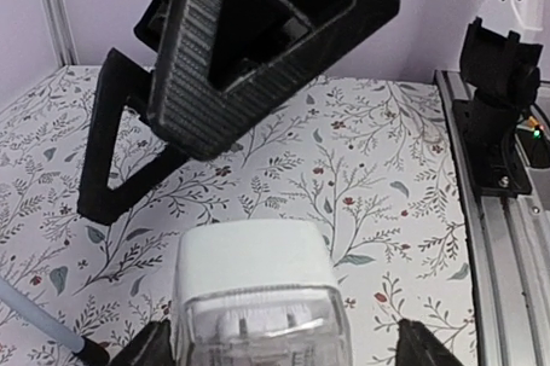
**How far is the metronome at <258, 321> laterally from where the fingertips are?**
Maybe 0.6 cm to the left.

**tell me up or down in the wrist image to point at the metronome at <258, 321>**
Up in the wrist-cam view.

